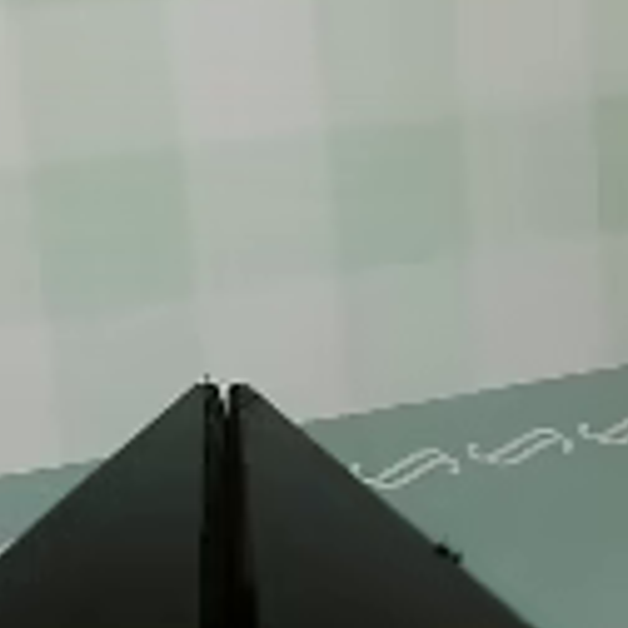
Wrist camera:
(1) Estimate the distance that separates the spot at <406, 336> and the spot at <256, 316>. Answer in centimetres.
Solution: About 4.3 centimetres.
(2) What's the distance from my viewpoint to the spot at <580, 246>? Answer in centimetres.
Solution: Approximately 34.1 centimetres.
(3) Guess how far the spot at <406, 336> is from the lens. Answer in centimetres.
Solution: About 33.0 centimetres from the camera.
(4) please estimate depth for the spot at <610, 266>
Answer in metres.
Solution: Roughly 0.345 metres.
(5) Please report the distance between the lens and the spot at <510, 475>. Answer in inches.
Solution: That's 13.7 inches.
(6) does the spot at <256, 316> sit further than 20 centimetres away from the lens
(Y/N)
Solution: Y.
